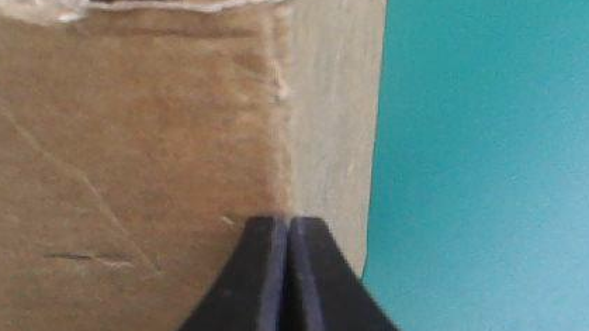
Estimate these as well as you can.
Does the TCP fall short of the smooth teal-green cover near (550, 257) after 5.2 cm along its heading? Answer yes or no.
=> yes
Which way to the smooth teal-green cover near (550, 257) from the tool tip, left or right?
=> right
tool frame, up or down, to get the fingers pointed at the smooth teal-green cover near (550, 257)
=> down
